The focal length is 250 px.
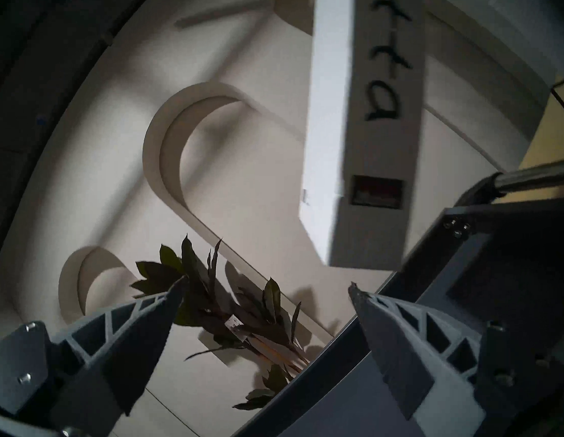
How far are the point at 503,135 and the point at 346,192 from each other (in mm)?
1870

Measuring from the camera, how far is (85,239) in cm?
149.8

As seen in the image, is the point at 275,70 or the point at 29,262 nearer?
the point at 275,70

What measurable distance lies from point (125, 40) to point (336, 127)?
2182 millimetres

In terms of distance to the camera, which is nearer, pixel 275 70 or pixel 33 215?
pixel 275 70

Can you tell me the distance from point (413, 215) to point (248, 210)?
0.932 m

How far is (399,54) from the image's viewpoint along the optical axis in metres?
0.106

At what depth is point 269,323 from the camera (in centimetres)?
124.9

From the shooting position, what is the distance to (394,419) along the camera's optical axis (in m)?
0.221

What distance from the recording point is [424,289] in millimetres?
352

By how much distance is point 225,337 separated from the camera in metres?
1.150

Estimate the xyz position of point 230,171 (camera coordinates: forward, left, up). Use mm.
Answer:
(1560, 324, 305)

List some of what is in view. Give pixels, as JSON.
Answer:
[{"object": "silver bar", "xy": [547, 174]}]

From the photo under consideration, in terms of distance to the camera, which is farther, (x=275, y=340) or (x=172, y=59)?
(x=172, y=59)

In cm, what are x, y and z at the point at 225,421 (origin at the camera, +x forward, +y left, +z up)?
(151.3, 38.5, -142.0)

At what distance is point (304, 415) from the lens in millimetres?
368

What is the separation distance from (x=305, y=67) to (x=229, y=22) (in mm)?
596

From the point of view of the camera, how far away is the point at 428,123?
1.221 m
